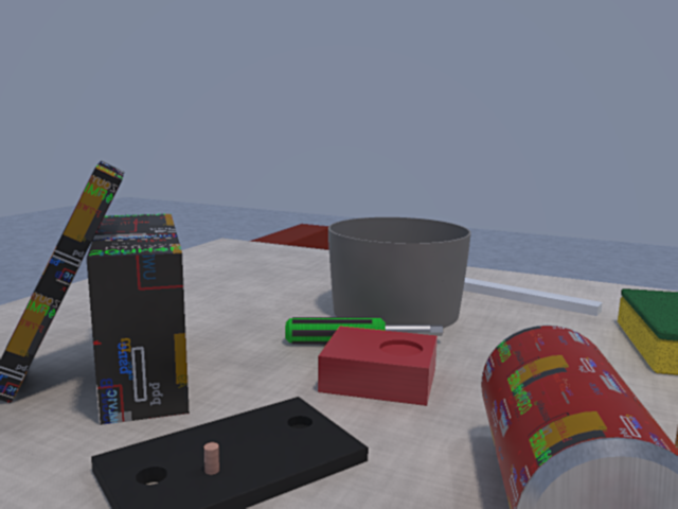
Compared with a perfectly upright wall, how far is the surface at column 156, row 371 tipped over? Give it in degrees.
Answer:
0
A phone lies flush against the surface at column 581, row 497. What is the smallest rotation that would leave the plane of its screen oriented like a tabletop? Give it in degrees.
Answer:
90
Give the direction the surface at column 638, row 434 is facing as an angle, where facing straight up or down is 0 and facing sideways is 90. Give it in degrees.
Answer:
11
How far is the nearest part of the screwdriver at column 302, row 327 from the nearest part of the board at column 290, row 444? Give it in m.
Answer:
0.095
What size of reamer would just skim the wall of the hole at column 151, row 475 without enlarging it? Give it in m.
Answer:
0.014
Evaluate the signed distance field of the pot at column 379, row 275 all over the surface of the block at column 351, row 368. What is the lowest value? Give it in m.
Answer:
0.060
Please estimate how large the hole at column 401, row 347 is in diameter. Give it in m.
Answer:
0.028
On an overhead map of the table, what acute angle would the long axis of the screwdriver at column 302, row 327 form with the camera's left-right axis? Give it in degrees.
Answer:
3
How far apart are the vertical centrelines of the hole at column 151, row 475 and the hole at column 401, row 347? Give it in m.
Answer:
0.173
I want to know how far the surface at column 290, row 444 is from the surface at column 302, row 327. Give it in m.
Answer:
0.153
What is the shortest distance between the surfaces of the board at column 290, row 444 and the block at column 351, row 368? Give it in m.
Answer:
0.024
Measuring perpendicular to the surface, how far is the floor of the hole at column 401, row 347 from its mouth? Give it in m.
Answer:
0.003
